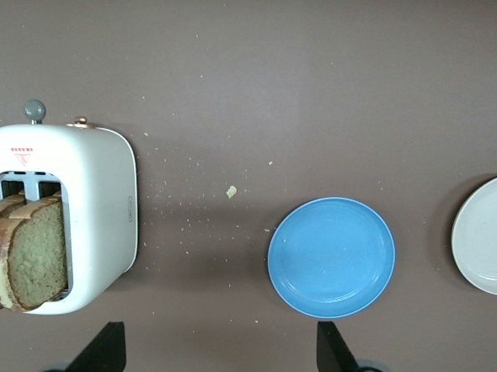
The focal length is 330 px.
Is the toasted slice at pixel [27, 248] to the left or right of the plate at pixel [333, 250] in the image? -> left
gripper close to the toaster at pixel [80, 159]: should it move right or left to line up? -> left
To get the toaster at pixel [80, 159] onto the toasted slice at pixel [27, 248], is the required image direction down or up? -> down
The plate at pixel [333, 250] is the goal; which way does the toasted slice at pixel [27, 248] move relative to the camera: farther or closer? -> farther
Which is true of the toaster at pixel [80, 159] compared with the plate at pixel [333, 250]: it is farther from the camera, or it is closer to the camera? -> closer
